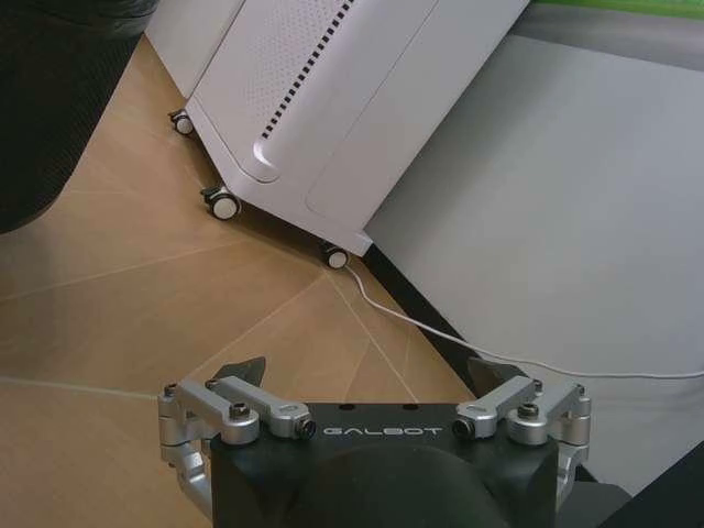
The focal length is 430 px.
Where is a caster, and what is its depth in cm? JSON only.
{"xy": [223, 204], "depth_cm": 75.8}
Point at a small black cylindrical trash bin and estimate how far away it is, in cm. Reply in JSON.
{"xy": [67, 50], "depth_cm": 23.9}
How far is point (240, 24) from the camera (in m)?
1.016
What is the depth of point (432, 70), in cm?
76.8
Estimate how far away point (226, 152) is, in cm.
80.3
